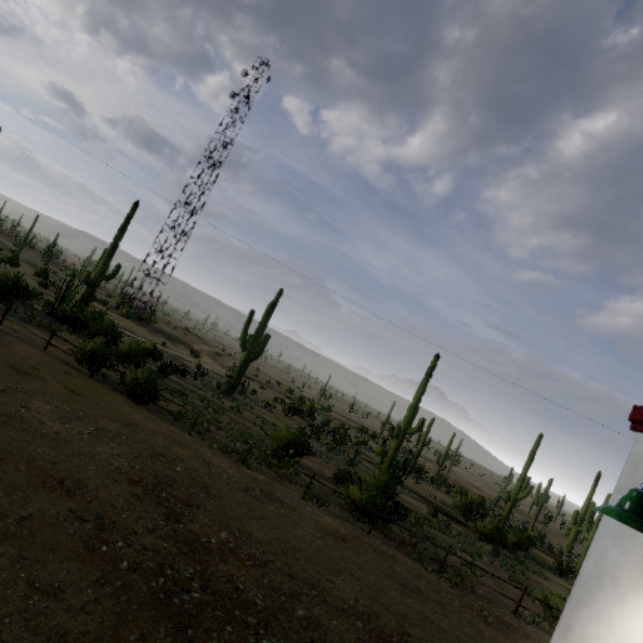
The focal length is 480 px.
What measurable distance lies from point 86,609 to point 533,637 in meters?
14.1

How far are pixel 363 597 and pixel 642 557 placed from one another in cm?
766

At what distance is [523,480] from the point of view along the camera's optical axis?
41250mm

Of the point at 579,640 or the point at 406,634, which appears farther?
the point at 406,634

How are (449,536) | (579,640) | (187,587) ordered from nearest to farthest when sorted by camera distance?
(579,640) → (187,587) → (449,536)

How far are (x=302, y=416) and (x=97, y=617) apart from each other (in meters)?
48.7

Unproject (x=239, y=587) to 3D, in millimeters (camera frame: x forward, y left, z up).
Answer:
(8155, 1461, -4628)

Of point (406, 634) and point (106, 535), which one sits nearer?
point (106, 535)

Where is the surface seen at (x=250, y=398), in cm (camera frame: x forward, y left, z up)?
(4562, 716, -758)

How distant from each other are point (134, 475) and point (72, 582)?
4702mm

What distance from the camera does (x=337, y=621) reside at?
349 inches

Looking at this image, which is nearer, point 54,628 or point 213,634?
point 54,628

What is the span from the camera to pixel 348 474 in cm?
2467

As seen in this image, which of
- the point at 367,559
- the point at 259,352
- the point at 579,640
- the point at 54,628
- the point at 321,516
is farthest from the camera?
the point at 259,352

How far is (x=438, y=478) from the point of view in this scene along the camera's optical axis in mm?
63812

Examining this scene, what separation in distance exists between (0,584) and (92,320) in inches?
993

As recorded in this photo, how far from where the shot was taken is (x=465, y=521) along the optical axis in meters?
39.5

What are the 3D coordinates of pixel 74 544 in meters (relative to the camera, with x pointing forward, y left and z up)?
(6.87, 3.75, -3.38)

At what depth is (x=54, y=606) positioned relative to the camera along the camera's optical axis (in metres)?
5.43

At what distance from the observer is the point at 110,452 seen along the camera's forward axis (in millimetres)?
11339

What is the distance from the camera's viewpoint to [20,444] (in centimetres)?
909

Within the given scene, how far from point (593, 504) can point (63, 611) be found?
143 feet

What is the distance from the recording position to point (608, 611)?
436 cm
